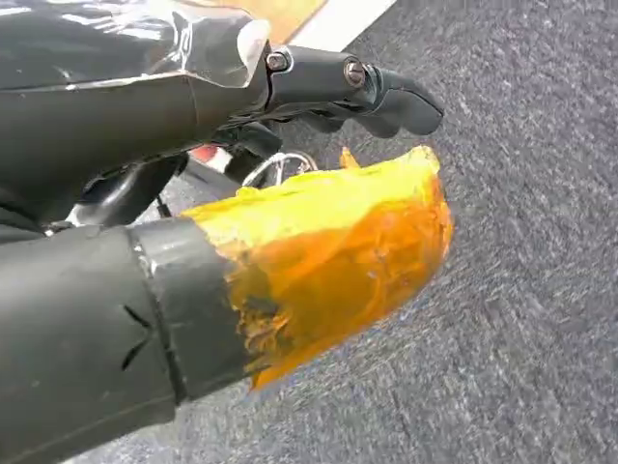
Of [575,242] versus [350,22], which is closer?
[575,242]

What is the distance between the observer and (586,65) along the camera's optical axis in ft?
1.90

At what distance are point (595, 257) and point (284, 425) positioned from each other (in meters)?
0.57

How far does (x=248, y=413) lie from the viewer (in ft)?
2.71

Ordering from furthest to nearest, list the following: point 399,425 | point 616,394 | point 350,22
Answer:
point 350,22 → point 399,425 → point 616,394

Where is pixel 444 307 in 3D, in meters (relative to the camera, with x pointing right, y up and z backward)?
(0.205, -0.114, -0.611)

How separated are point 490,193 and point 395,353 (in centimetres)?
28.9

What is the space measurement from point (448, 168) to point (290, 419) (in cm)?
52.4

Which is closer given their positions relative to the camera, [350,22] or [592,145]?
[592,145]

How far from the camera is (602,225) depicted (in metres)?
0.50

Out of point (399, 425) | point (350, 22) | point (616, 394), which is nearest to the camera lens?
point (616, 394)

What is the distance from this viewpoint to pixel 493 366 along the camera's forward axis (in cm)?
53.4

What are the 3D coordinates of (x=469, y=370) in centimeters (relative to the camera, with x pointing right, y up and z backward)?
(22.2, -19.1, -55.4)

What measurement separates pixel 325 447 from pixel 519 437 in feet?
1.01

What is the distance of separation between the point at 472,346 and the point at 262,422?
1.446 ft

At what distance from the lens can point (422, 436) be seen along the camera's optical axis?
562mm

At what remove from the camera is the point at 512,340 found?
0.53 m

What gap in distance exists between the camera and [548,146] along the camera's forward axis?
583mm

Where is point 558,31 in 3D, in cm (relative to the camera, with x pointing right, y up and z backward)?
(39.6, 31.8, -62.8)

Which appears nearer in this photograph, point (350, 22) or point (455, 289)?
point (455, 289)

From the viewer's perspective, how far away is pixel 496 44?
0.70 meters

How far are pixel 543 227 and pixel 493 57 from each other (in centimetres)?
33.3

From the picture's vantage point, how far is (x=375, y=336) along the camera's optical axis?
66.5cm
